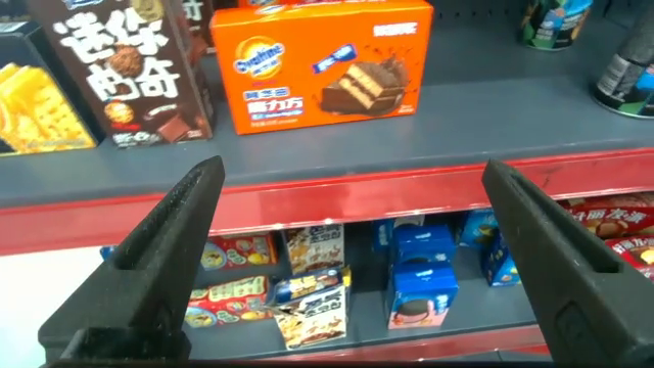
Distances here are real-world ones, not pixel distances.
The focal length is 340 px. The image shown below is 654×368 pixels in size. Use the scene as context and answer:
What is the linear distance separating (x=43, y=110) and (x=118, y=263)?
0.288 meters

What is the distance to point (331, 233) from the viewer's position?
58.5 cm

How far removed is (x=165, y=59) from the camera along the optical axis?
25.6 cm

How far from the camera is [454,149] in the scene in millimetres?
297

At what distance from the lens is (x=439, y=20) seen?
1.604 ft

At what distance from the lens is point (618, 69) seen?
318 mm

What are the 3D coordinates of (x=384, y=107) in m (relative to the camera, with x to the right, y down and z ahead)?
(0.055, -0.075, 0.321)

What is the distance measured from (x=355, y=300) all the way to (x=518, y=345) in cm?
33.0

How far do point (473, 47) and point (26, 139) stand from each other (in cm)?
50.0

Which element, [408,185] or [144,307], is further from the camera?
[408,185]

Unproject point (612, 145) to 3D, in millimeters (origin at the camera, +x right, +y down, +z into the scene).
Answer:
(259, -37, 304)

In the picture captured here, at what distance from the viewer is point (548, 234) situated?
87 mm

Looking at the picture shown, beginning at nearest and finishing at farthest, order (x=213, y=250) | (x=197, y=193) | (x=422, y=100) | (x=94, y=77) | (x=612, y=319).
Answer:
(x=612, y=319), (x=197, y=193), (x=94, y=77), (x=422, y=100), (x=213, y=250)

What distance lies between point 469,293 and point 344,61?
53.8 cm

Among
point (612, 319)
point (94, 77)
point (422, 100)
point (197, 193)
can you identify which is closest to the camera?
point (612, 319)

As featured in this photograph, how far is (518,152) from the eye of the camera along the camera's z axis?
295 mm

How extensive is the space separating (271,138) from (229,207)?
0.247 ft

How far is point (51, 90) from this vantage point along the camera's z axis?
0.888 ft

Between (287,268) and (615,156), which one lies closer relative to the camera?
(615,156)

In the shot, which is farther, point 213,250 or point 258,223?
point 213,250

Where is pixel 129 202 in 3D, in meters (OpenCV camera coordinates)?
(-0.158, 0.013, 0.270)

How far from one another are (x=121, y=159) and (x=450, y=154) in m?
0.288

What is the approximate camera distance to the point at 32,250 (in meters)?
0.280
